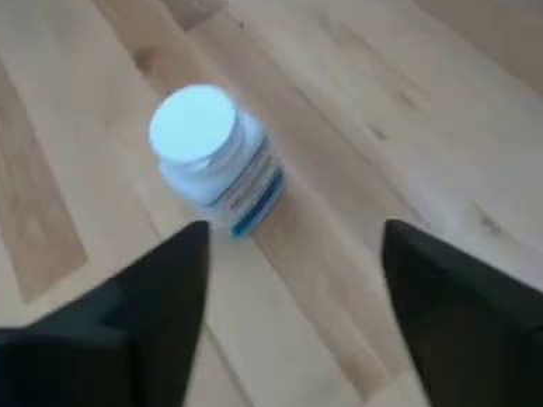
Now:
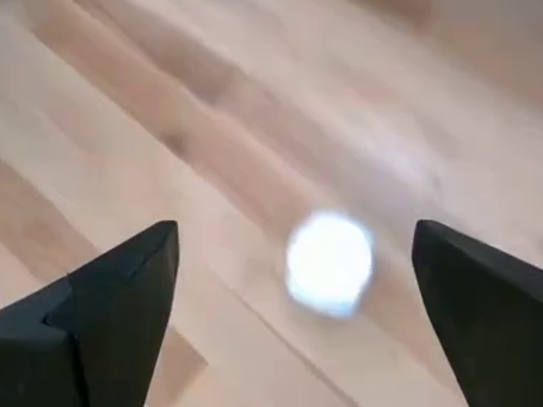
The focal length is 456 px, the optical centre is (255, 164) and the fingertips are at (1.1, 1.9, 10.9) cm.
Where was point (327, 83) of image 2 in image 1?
[303, 25]
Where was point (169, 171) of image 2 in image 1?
[125, 79]
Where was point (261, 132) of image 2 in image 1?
[220, 56]
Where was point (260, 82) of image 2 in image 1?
[239, 17]
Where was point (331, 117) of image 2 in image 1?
[296, 54]
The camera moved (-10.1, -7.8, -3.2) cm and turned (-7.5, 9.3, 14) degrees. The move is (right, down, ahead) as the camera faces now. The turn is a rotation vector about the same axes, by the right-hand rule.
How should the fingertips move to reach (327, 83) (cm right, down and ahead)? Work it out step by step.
In image 1: (303, 25)
Lens distortion: small
With the camera's turn undone = (303, 25) rotated by (7.5, -9.3, -14) degrees = (185, -42)
Disparity in x = 185 − 327 = -142 px
Pixels from centre = 185 − 255 = -70 px
Depth = (focal length × move right − pixels from centre × move ahead) ÷ disparity = (456 × (-10.1) − (-70) × (-3.2)) ÷ (-142) = (-4605.6 − 224) ÷ (-142) = -4829.6 ÷ (-142) = 34.0 cm
Right of the camera = (x − centre x) × depth ÷ focal length = (327 − 255) × 34.0 ÷ 456 = 5.4 cm
Down from the camera = (y − centre y) × depth ÷ focal length = (83 − 164) × 34.0 ÷ 456 = -6.0 cm
From the fingertips = (right, down, depth) − fingertips = (5.4, -6.0, 34.0) − (1.1, 1.9, 10.9) = (4.3, -7.9, 23.1) cm
Between the fingers? no
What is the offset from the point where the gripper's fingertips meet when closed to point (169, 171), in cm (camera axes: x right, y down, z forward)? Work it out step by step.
In image 1: (125, 79)
Lens distortion: small
With the camera's turn undone = (125, 79) rotated by (7.5, -9.3, -14) degrees = (9, 55)
Disparity in x = 9 − 169 = -160 px
Pixels from centre = 9 − 255 = -246 px
Depth = (focal length × move right − pixels from centre × move ahead) ÷ disparity = (456 × (-10.1) − (-246) × (-3.2)) ÷ (-160) = (-4605.6 − 787.2) ÷ (-160) = -5392.8 ÷ (-160) = 33.7 cm
Right of the camera = (x − centre x) × depth ÷ focal length = (169 − 255) × 33.7 ÷ 456 = -6.4 cm
Down from the camera = (y − centre y) × depth ÷ focal length = (171 − 164) × 33.7 ÷ 456 = 0.5 cm
From the fingertips = (right, down, depth) − fingertips = (-6.4, 0.5, 33.7) − (1.1, 1.9, 10.9) = (-7.5, -1.4, 22.8) cm
Between the fingers? no
